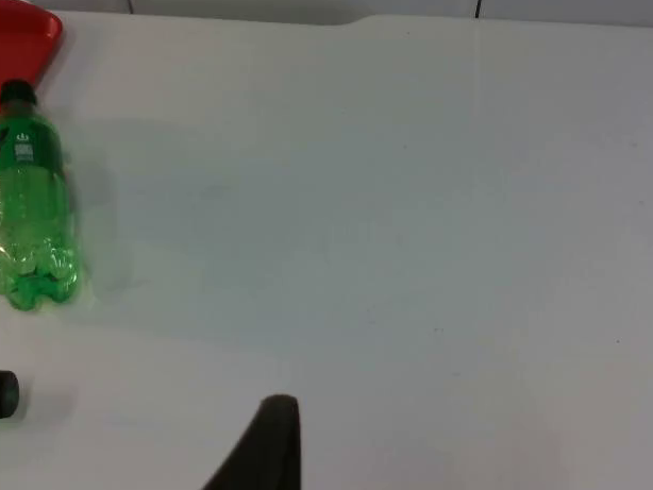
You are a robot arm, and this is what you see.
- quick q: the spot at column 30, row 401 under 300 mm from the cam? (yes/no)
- No
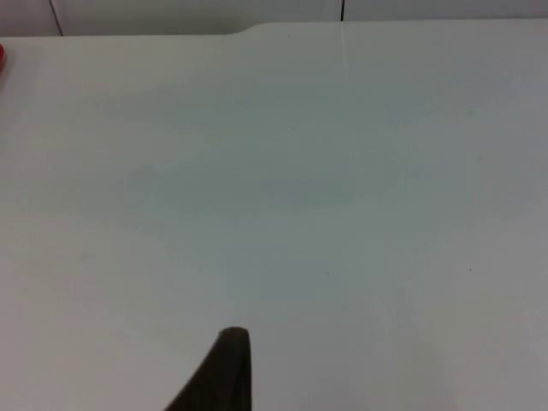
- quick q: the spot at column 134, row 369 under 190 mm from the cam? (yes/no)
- No
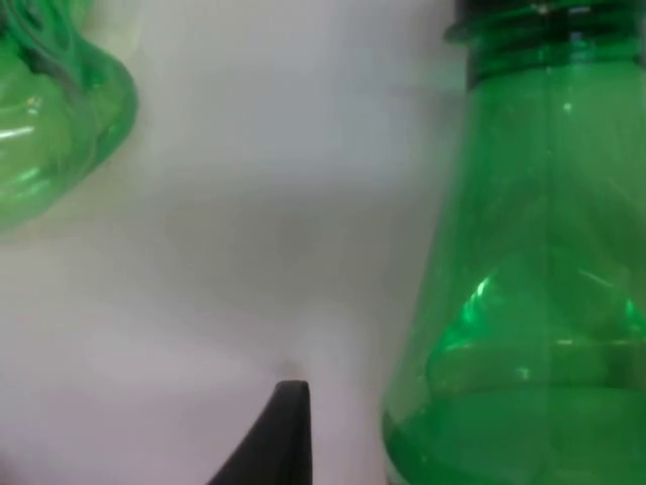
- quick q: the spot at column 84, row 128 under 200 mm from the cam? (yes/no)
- Yes
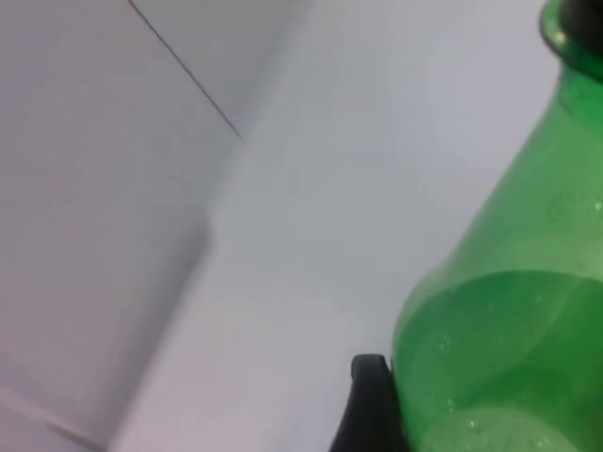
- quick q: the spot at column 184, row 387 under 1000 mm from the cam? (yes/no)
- Yes
